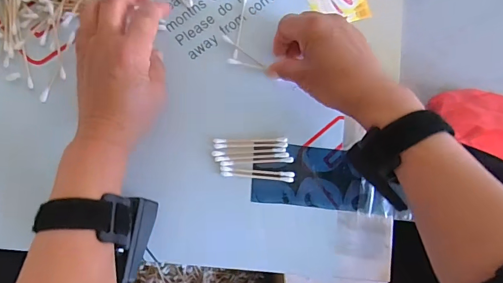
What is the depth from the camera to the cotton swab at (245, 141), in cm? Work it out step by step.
Edges: (212, 141), (287, 140)
True size across the line of sight ≈ 7.5 cm
Size in the image = √((287 - 212)² + (141 - 140)²) = 75 px
Focal length ≈ 370 px
Depth = focal length · true size / size in the image = 370 · 7.5 / 75 = 37.0 cm
